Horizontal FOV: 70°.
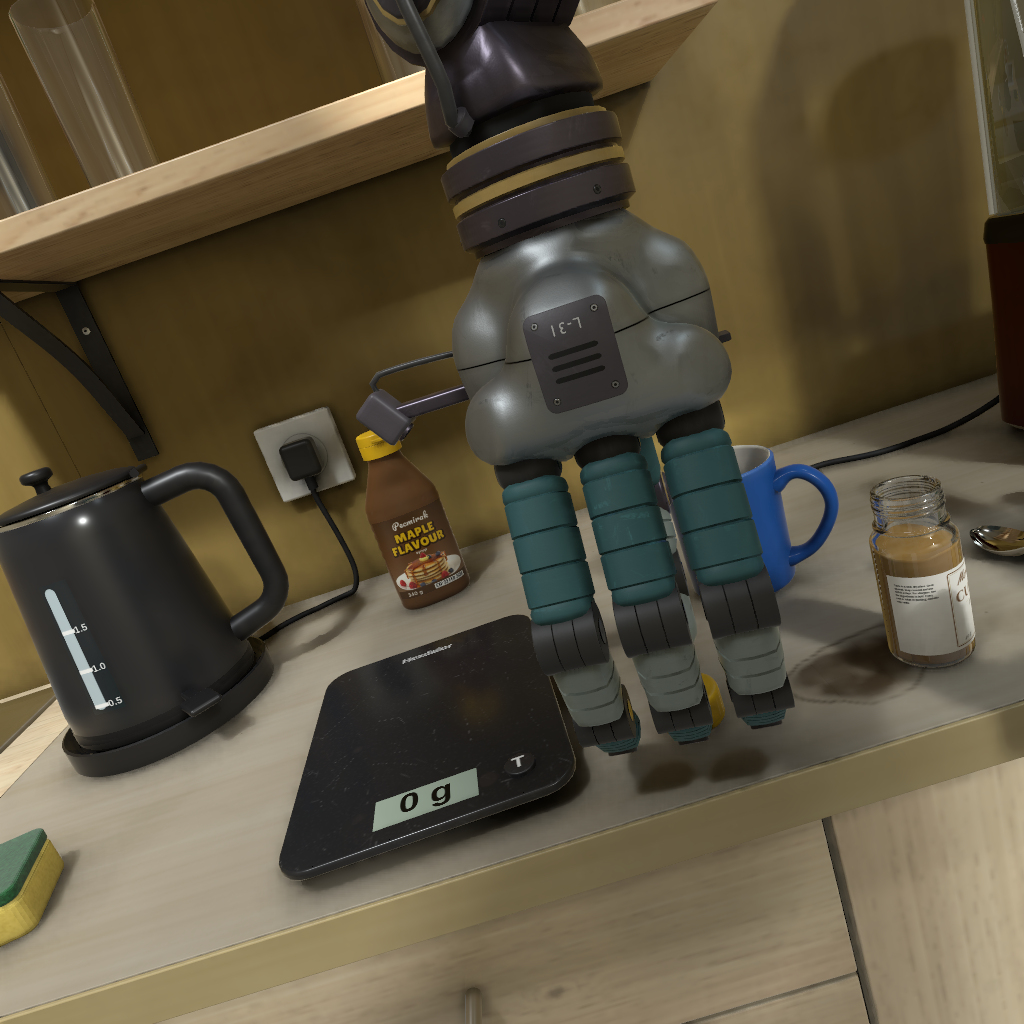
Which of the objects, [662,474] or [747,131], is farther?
[747,131]

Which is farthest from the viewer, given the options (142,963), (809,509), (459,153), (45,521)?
(809,509)

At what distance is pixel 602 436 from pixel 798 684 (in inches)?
8.38

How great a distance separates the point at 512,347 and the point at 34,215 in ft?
1.476

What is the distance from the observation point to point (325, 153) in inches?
22.41

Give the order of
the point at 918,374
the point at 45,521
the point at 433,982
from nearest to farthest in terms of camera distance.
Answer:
the point at 433,982, the point at 45,521, the point at 918,374

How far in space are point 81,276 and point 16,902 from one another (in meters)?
0.563

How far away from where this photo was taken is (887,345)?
0.801m

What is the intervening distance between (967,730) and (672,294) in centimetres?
25.5

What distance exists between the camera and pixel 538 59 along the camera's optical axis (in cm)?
29.3

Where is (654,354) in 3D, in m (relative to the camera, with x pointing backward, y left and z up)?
(-0.291, -0.057, 0.063)

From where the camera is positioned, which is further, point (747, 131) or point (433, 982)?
point (747, 131)

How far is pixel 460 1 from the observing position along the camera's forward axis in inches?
11.07

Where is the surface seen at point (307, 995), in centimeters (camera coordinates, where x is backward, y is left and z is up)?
(-41.3, 11.6, -27.5)

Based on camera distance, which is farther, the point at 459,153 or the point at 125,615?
the point at 125,615

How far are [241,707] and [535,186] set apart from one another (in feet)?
1.636

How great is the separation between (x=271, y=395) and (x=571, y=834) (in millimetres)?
580

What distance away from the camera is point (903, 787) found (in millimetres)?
361

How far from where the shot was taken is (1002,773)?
396 millimetres

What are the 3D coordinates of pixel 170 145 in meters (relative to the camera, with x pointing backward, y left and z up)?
(-0.706, 0.332, 0.356)

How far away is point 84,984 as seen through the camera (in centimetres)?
37.6

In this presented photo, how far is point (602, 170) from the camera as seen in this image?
0.998ft

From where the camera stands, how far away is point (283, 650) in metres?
0.720
